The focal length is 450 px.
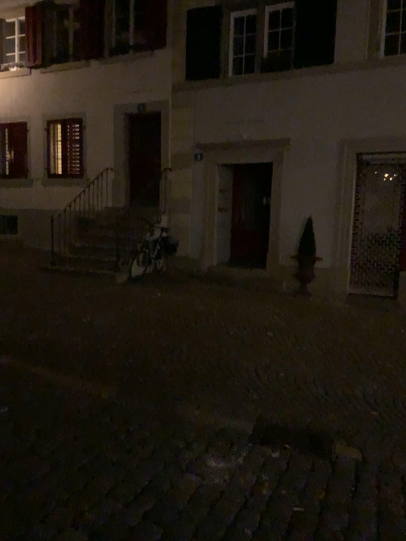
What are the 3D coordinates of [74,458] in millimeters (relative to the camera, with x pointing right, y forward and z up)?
(-731, 2566, -1107)

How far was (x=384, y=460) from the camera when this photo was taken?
117 inches

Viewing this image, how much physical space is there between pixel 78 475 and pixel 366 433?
6.95ft

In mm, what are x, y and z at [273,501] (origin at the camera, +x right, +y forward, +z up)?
(375, 2389, -1255)

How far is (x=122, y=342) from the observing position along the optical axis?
16.3 ft

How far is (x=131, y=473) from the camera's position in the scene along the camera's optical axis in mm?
2488

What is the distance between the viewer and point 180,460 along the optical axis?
269 centimetres

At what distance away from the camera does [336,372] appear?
181 inches

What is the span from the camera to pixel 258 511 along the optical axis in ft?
7.46

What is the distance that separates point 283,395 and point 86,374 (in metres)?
1.73

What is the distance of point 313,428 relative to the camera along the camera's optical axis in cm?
334

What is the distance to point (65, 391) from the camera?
355 cm

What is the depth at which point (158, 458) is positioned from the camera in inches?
106

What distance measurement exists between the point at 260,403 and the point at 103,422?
131 centimetres

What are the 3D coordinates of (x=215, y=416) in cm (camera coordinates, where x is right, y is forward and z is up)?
(10, 337, -114)
